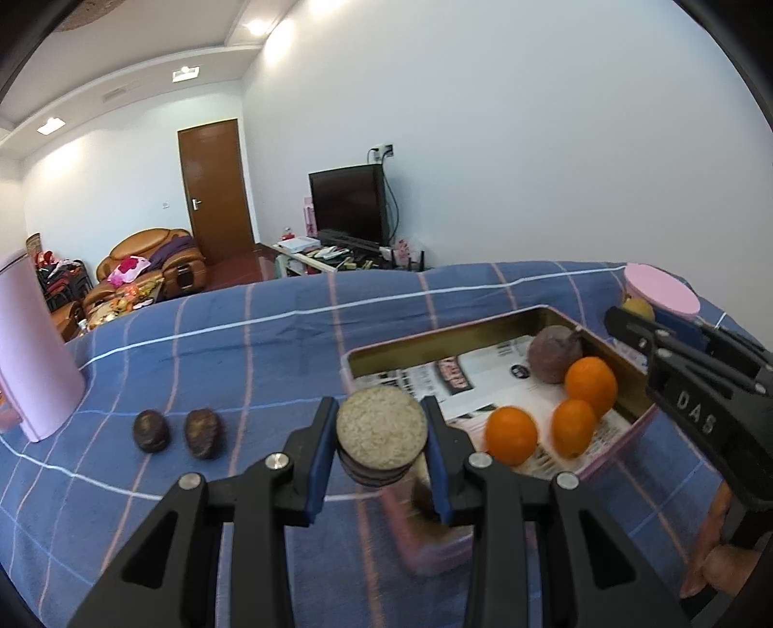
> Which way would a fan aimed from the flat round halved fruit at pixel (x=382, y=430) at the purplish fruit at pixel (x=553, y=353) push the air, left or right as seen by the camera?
right
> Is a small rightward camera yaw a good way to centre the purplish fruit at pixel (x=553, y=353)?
yes
